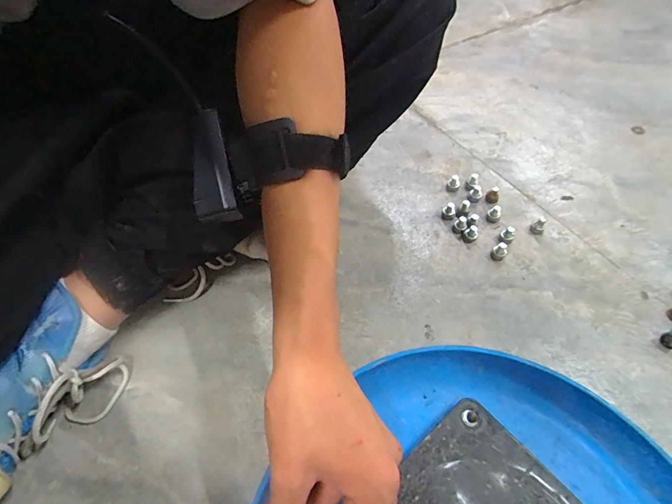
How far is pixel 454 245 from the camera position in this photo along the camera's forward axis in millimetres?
394

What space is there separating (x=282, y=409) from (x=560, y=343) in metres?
0.262

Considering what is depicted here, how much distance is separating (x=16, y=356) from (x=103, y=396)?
0.242 feet

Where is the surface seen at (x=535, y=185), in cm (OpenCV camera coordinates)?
(23.9, -8.0, 44.7)

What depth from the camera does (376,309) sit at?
1.149 ft

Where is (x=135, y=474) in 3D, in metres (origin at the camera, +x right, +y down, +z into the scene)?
(-0.147, 0.163, 0.272)

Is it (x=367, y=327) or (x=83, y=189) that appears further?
(x=367, y=327)

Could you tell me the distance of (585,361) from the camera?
1.045 feet

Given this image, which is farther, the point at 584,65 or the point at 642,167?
the point at 584,65

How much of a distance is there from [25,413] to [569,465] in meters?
0.385

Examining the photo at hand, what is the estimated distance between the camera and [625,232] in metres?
0.400

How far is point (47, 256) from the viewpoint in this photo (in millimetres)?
271

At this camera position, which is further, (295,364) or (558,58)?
(558,58)

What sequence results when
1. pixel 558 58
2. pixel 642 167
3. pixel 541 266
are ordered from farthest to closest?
pixel 558 58 → pixel 642 167 → pixel 541 266

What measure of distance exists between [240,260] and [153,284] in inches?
3.92

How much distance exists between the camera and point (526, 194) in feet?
1.431

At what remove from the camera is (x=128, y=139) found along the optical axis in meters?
0.273

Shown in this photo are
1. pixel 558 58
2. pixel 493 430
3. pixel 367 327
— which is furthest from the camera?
pixel 558 58

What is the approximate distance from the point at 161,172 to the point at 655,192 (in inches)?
20.93

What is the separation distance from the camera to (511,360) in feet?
0.951

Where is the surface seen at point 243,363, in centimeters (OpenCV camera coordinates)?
(-8.0, 9.6, 32.1)

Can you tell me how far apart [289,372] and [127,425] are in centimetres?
18.0

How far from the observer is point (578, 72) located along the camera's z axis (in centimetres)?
61.3
